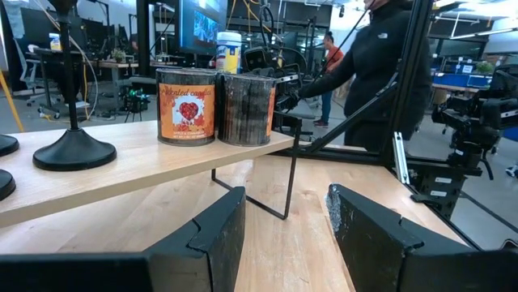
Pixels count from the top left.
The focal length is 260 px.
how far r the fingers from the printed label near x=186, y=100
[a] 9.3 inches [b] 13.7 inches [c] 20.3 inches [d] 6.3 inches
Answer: [a] 9.3 inches
